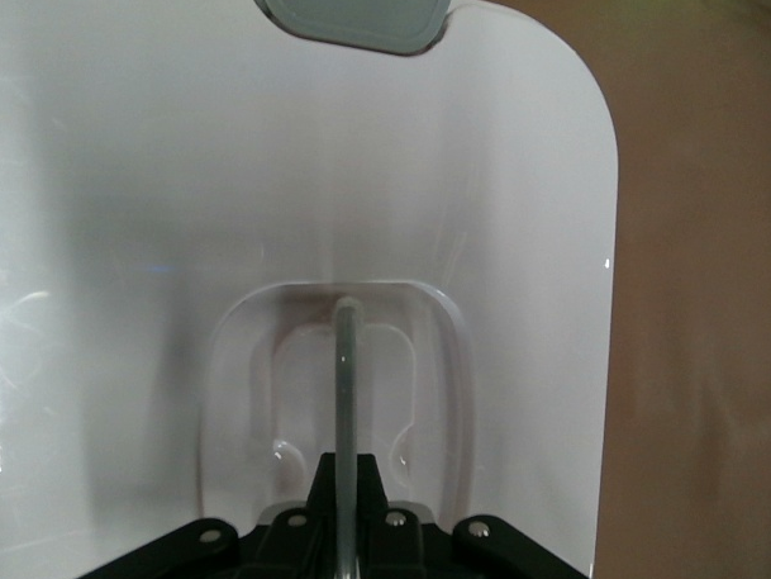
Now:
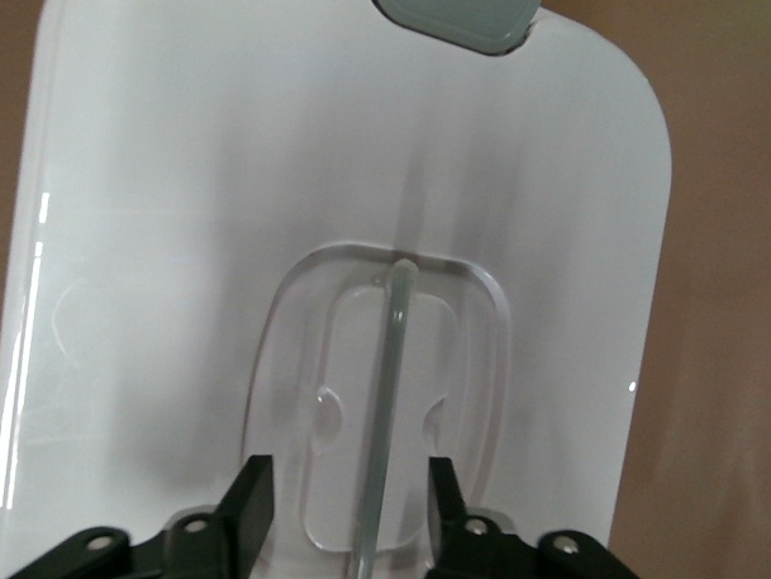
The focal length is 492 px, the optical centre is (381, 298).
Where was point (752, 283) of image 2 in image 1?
[673, 227]
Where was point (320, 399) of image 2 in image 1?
moved
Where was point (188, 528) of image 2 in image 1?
on the gripper
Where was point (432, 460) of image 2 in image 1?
on the gripper
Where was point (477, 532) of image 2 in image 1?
on the gripper
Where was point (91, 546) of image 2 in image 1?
on the gripper
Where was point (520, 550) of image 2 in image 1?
on the gripper
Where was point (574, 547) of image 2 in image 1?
on the gripper
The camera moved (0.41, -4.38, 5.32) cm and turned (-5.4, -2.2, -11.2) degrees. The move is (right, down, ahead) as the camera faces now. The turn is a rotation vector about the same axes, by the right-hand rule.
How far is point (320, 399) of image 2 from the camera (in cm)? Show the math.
In image 1: it moved, so can't triangulate
Estimated depth ≈ 18.0 cm
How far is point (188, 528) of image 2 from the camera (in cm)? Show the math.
In image 1: it moves with the camera, so can't triangulate
Estimated depth ≈ 11.3 cm
